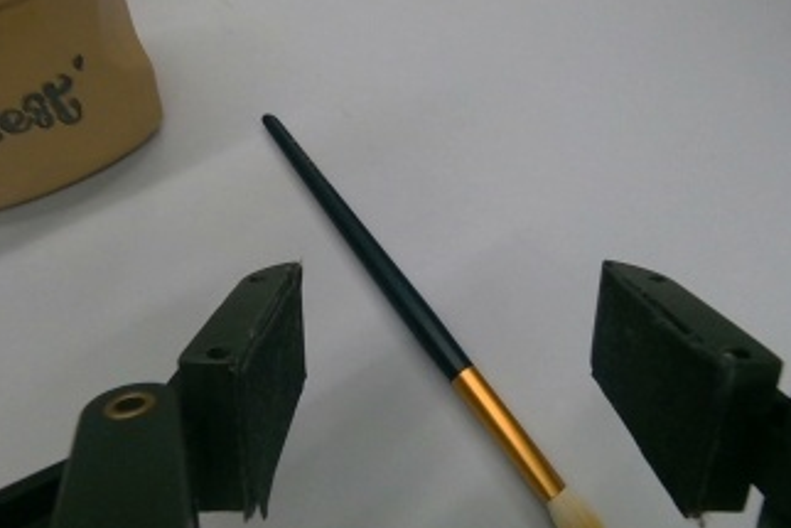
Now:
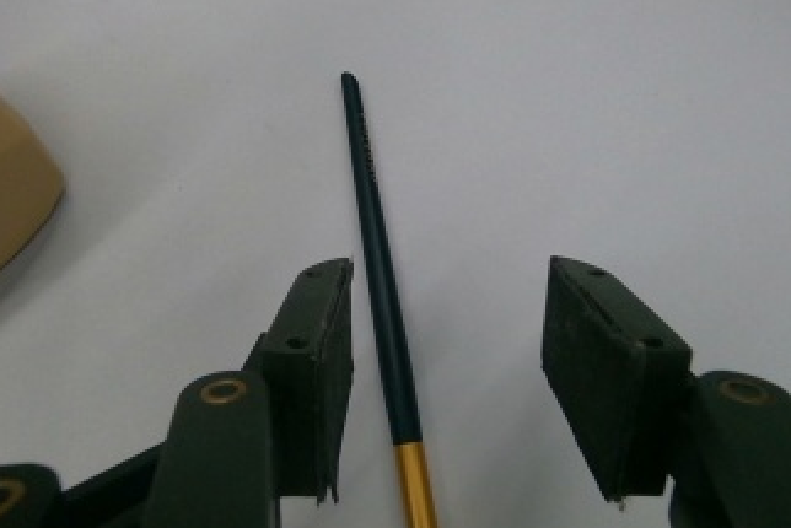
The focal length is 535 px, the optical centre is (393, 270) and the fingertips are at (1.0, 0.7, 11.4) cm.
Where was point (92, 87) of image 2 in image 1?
[203, 59]
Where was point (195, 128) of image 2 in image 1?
[282, 104]
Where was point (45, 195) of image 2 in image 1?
[145, 123]
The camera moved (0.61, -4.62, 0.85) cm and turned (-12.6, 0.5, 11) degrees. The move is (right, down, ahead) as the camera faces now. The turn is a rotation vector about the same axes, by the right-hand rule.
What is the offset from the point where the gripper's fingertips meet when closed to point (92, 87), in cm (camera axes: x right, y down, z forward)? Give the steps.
Match in image 1: (203, 59)
Lens distortion: small
Corrected for the turn = (203, 59) rotated by (12.6, -0.5, -11) degrees = (122, -45)
Shift in y = -45 - 87 = -132 px
Pixels from centre = -45 - 270 = -315 px
Depth = (focal length · move down - pixels from centre · move ahead) / shift = (535 · (-4.62) - (-315) · 0.85) / (-132) = (-2471.7 - (-267.75)) / (-132) = -2203.95 / (-132) = 16.7 cm
Right of the camera = (x - centre x) · depth / focal length = (92 - 393) · 16.7 / 535 = -9.4 cm
Down from the camera = (y - centre y) · depth / focal length = (87 - 270) · 16.7 / 535 = -5.7 cm
Offset = (right, down, depth) - fingertips = (-9.4, -5.7, 16.7) - (1.0, 0.7, 11.4) = (-10.4, -6.4, 5.3) cm
Between the fingers? no
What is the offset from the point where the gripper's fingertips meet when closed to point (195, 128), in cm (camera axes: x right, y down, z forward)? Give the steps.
Match in image 1: (282, 104)
Lens distortion: small
Corrected for the turn = (282, 104) rotated by (12.6, -0.5, -11) degrees = (222, -8)
Shift in y = -8 - 128 = -136 px
Pixels from centre = -8 - 270 = -278 px
Depth = (focal length · move down - pixels from centre · move ahead) / shift = (535 · (-4.62) - (-278) · 0.85) / (-136) = (-2471.7 - (-236.3)) / (-136) = -2235.4 / (-136) = 16.4 cm
Right of the camera = (x - centre x) · depth / focal length = (195 - 393) · 16.4 / 535 = -6.1 cm
Down from the camera = (y - centre y) · depth / focal length = (128 - 270) · 16.4 / 535 = -4.4 cm
Offset = (right, down, depth) - fingertips = (-6.1, -4.4, 16.4) - (1.0, 0.7, 11.4) = (-7.1, -5.1, 5.0) cm
Between the fingers? no
